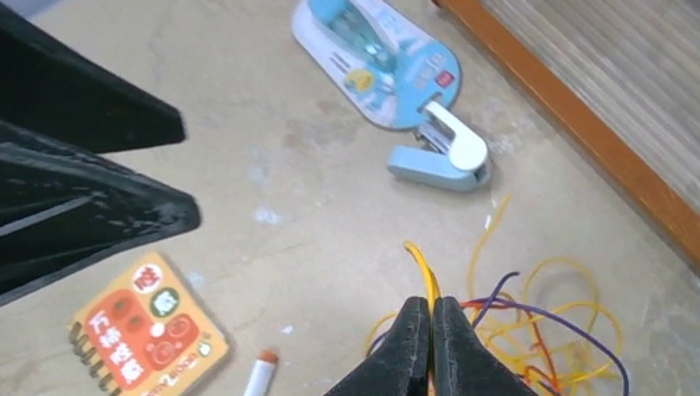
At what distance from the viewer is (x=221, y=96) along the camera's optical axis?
1.687ft

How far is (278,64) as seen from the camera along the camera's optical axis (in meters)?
0.509

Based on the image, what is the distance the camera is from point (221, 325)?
42.9 cm

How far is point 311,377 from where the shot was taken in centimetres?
39.2

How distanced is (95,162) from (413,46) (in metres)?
0.318

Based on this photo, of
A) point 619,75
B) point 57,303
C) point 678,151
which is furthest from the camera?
point 57,303

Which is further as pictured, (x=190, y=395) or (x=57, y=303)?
(x=57, y=303)

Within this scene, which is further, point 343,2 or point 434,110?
point 343,2

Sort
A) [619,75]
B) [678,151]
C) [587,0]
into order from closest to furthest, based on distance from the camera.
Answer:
[678,151] < [619,75] < [587,0]

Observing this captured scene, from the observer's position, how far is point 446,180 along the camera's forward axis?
397mm

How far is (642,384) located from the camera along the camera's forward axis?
324mm

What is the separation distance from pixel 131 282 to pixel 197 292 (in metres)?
0.048

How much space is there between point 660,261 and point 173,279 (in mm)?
329

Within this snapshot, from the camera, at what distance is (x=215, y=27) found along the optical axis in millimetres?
548

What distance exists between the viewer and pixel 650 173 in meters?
0.351

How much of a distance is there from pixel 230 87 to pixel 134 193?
32.5cm

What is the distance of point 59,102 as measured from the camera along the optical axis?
244 millimetres

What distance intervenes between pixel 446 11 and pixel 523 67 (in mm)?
82

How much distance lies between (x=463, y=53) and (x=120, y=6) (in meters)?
0.329

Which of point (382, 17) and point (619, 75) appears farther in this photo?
point (382, 17)

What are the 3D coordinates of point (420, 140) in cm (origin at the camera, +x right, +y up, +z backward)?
(5.0, 4.0, -42.5)

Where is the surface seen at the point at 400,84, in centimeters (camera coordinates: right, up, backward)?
(3.9, 8.4, -46.0)

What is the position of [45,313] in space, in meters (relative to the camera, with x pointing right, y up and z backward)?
(-0.225, -0.087, -0.481)
